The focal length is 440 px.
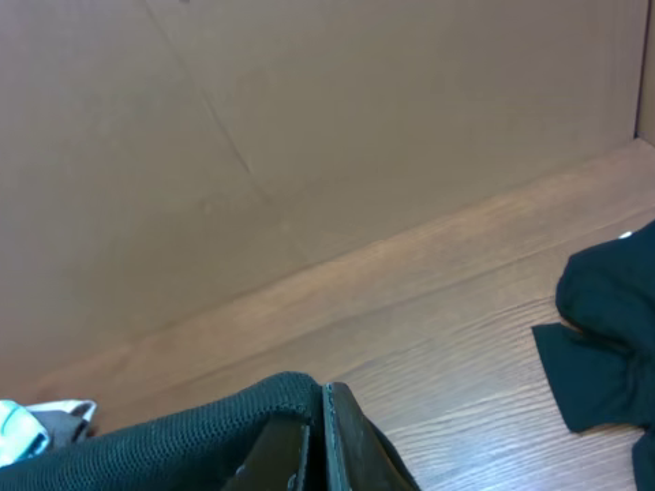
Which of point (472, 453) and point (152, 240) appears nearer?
point (472, 453)

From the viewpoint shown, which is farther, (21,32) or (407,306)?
(407,306)

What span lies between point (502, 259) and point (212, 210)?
19.70 inches

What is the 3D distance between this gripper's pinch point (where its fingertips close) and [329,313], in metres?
0.716

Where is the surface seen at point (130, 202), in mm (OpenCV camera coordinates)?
(-326, -71, 721)

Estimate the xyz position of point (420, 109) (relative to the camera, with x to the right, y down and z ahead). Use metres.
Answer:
(0.149, -0.218, 0.711)

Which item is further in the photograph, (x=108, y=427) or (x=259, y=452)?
(x=108, y=427)

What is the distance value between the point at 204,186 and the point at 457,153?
0.441m

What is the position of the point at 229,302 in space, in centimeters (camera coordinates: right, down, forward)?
(-20.5, 11.8, 92.4)

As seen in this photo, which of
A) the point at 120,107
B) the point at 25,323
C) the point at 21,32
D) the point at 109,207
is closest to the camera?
the point at 21,32

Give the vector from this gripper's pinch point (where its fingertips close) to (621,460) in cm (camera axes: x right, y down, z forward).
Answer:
(33.5, 20.8, 41.0)

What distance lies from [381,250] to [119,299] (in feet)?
1.726

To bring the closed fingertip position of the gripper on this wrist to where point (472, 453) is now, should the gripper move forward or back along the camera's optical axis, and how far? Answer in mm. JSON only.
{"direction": "forward", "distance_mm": 469}

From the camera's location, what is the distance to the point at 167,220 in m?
0.760

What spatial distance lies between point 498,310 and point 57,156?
2.309ft

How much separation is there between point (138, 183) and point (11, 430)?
50.7cm

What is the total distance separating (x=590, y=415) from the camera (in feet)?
1.775

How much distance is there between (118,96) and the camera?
1.979ft

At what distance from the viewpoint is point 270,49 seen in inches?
23.81

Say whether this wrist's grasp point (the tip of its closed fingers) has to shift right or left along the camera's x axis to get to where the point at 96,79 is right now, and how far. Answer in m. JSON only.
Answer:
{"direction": "left", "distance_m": 0.308}

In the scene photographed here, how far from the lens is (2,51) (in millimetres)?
537

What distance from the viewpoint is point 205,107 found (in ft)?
2.098

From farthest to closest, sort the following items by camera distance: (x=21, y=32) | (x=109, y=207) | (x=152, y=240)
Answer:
(x=152, y=240), (x=109, y=207), (x=21, y=32)

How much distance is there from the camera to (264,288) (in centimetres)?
91.3

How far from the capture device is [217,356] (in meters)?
0.833

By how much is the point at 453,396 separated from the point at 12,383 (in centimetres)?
97.1

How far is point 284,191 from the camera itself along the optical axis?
768 mm
